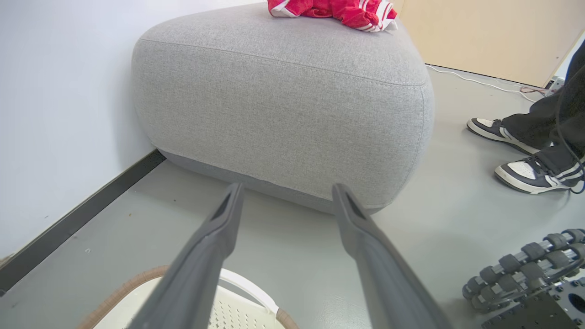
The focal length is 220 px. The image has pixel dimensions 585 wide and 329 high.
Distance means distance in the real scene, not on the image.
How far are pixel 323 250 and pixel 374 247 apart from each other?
408mm

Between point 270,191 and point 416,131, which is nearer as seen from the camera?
point 416,131

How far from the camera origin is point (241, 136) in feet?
1.23

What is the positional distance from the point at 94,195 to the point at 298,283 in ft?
1.46

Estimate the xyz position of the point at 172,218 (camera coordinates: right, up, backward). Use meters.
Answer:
(-0.252, -0.126, -0.472)

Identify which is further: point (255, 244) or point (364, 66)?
point (255, 244)

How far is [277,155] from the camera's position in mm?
374

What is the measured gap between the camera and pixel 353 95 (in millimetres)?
298

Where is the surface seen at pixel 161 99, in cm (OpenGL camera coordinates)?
(-23.2, 10.5, -39.5)

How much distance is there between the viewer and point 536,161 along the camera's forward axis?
0.63 meters

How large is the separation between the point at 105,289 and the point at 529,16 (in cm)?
237.7

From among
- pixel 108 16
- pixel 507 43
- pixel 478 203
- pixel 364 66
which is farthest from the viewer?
pixel 507 43

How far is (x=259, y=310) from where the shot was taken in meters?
0.22

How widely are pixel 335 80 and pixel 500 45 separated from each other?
195.4 centimetres

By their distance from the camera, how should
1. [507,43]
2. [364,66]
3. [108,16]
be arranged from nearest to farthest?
[364,66]
[108,16]
[507,43]

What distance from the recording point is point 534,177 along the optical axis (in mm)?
612

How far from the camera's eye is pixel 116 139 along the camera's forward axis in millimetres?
464

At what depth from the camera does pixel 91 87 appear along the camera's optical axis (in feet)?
1.28

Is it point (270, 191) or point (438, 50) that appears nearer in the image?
point (270, 191)

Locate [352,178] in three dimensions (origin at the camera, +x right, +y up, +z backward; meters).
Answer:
(0.095, -0.031, -0.354)

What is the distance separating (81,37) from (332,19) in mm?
430

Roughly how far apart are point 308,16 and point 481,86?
5.257 feet

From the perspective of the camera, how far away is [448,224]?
521 millimetres
